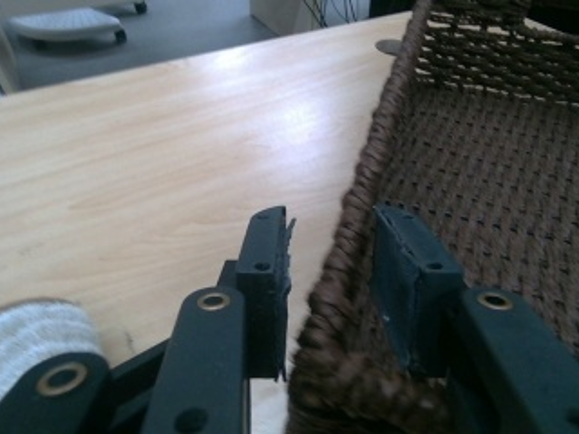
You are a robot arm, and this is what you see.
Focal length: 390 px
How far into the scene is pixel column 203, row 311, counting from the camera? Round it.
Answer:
It's 7 centimetres away.
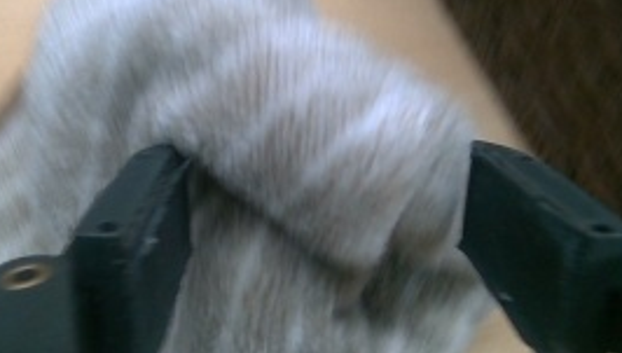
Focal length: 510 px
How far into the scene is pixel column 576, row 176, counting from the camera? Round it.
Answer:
It's 18 centimetres away.
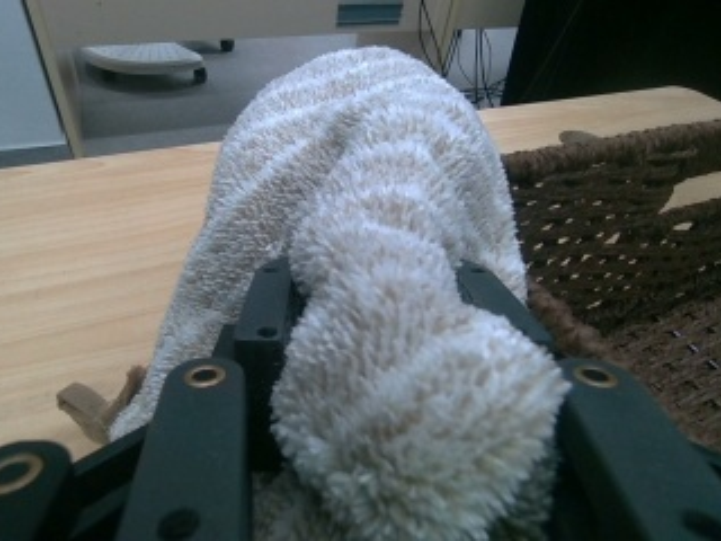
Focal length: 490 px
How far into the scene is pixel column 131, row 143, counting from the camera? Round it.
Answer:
It's 144 centimetres away.
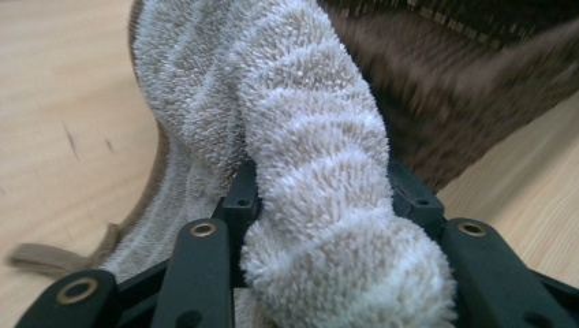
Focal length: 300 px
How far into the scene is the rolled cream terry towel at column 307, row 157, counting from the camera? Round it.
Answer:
It's 8 centimetres away.
